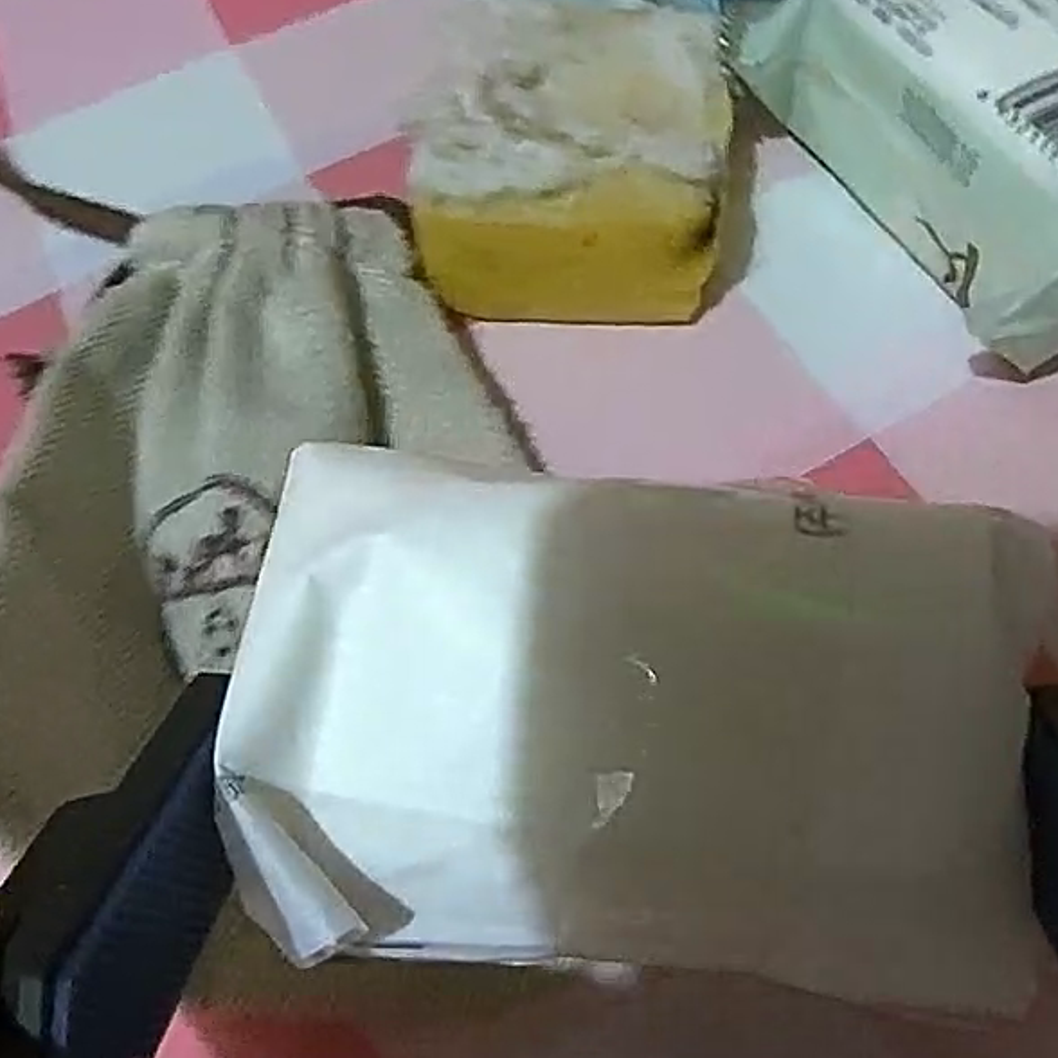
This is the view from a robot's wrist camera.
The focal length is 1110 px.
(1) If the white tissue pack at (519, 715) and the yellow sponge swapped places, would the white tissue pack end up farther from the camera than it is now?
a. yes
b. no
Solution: a
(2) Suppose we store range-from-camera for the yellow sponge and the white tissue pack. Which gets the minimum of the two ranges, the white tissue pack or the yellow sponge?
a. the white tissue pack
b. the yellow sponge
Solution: a
